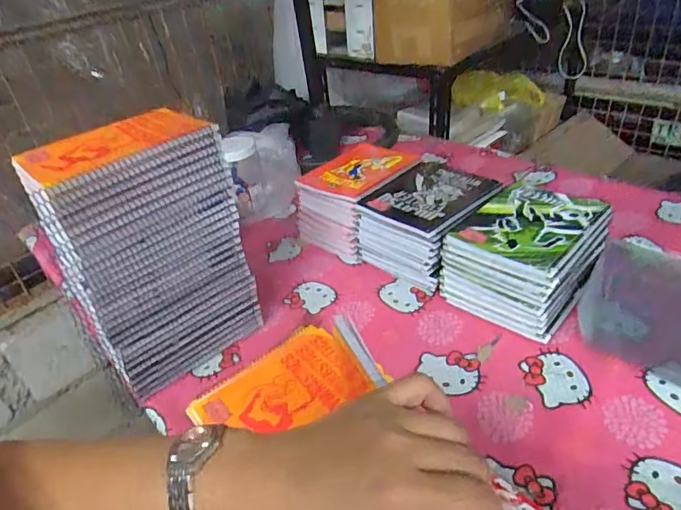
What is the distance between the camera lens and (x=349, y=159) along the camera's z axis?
0.936m

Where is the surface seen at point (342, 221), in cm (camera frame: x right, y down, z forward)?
(0.4, -5.7, 81.9)

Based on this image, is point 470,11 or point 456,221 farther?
point 470,11

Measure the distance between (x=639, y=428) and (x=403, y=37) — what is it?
2.934 feet

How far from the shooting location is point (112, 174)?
50.2 cm

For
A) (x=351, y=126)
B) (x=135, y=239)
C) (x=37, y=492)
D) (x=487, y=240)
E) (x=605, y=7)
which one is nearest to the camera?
(x=37, y=492)

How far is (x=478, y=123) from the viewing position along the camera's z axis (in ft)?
4.505

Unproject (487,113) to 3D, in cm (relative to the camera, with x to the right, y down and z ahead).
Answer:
(42.9, -41.2, 139.5)

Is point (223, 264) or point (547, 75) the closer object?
point (223, 264)

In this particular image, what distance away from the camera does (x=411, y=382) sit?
0.885 ft

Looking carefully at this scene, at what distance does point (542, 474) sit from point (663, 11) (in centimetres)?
161.6

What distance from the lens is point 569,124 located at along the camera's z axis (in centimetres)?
170.5

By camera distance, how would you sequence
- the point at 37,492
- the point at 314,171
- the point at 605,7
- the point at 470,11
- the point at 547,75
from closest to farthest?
the point at 37,492, the point at 314,171, the point at 470,11, the point at 605,7, the point at 547,75

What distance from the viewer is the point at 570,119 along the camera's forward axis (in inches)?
68.24

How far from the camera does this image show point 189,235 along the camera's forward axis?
595 mm

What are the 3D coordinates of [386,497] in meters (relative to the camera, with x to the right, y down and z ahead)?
(0.020, 0.106, 0.209)

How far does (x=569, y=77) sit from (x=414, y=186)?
1269mm

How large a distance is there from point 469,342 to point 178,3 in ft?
3.415

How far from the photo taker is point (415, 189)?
0.780m

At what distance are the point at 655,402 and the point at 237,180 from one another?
2.450 ft

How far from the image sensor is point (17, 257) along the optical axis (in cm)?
110.4

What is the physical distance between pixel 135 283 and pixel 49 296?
73.1 centimetres

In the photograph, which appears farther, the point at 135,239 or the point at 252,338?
the point at 252,338
